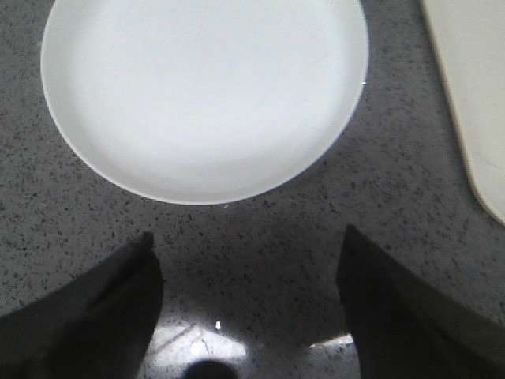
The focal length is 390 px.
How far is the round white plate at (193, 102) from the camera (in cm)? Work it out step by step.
True size ≈ 17.0 cm
Opposite edges: (47, 102), (357, 102)
Size in the image = 357 - 47 = 310 px
Depth = focal length * true size / size in the image = 390 * 17.0 / 310 = 21.4 cm
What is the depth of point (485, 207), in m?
0.200
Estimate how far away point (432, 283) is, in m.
0.197
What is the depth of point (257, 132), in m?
0.223
